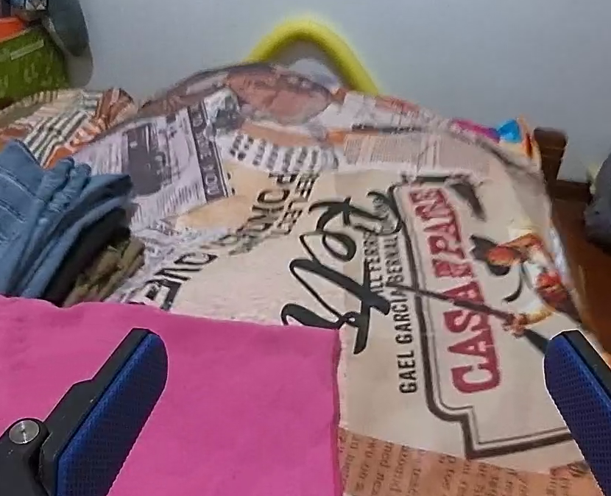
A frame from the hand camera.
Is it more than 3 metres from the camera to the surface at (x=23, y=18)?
No.
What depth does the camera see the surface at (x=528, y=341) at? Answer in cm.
34.1
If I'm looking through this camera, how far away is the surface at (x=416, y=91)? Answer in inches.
55.0
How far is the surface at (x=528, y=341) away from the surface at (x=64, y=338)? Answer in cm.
36.7
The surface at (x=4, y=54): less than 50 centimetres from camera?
No.
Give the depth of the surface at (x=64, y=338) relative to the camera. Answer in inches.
11.9
